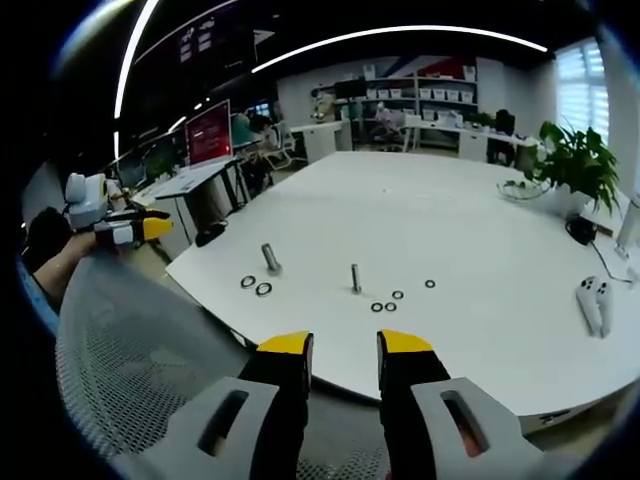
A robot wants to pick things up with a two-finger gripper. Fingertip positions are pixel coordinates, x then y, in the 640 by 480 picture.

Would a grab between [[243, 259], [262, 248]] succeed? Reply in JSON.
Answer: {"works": false, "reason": "misses"}

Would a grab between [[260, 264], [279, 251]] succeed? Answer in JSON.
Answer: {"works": true}

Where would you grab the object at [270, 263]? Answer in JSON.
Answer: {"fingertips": [[258, 264], [280, 250]]}

